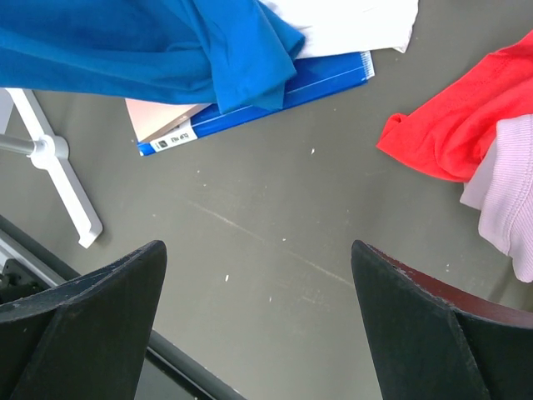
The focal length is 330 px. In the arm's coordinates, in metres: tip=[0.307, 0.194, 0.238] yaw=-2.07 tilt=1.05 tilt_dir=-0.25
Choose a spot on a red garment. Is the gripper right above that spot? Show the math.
Red garment: at (454, 121)
Spot straight below the gripper: (341, 245)
Error right in the image: about 0.113 m
Error up in the image: about 0.117 m
Image right, in the arm's axes = (cos(yaw), sin(yaw)) = (cos(-2.07), sin(-2.07)) = (-0.479, -0.878)
Image up, in the arm's axes = (-sin(yaw), cos(yaw)) = (0.878, -0.479)
Move = error right * image right + error up * image up = 0.113 * (-0.479, -0.878) + 0.117 * (0.878, -0.479) = (0.049, -0.155) m
New position = tip + move = (0.307, 0.194) + (0.049, -0.155) = (0.356, 0.039) m
Distance to move = sqrt(0.049^2 + (-0.155)^2) = 0.163 m
Lined up (within 0.02 m)? 0.163 >= 0.02, so no
